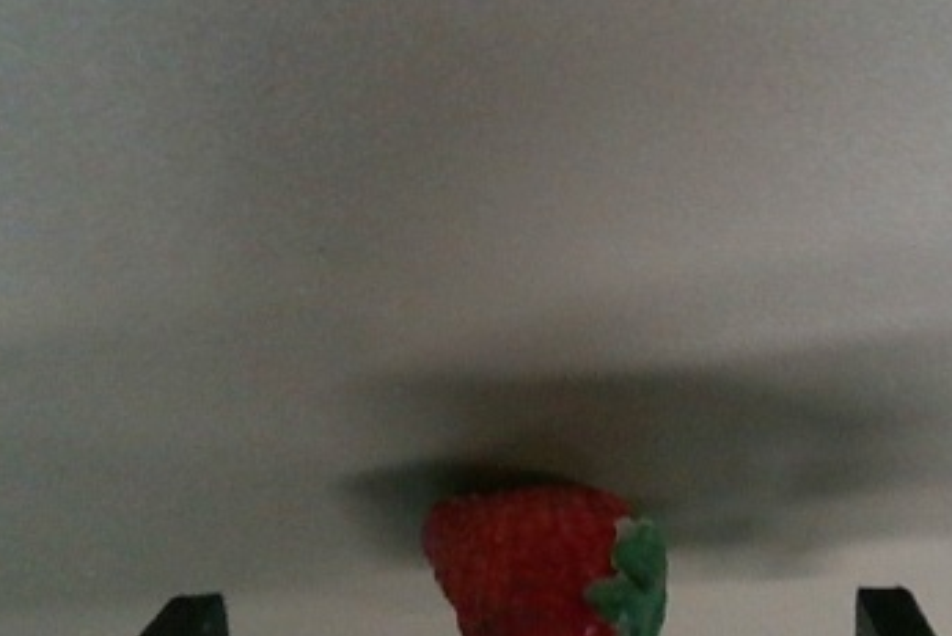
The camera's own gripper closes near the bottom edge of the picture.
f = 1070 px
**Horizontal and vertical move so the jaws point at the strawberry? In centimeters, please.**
0.2 cm to the right / 1.6 cm up

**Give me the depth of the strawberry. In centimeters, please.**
14.2 cm

